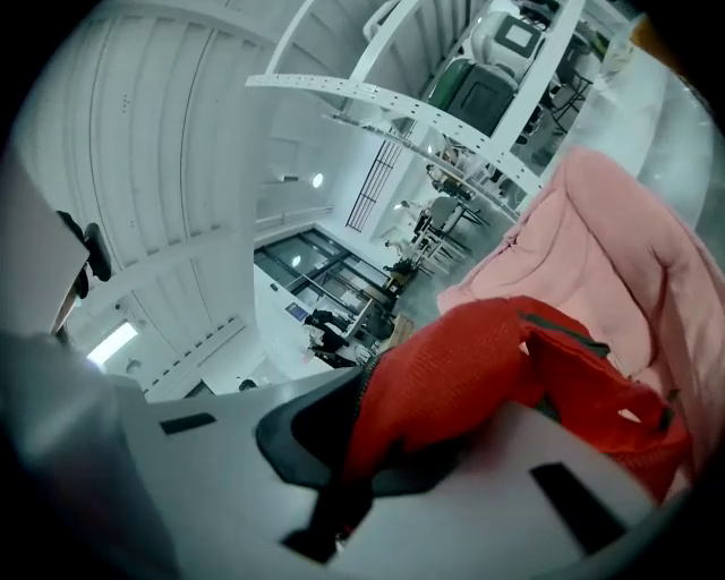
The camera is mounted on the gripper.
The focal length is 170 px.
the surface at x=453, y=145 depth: 1.8 ft
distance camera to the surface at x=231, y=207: 4.6 ft
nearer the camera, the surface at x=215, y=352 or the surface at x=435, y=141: the surface at x=215, y=352
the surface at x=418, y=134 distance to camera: 13.4 ft
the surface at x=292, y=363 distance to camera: 8.3 ft
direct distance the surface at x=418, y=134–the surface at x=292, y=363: 21.8 ft
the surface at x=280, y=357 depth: 8.2 ft
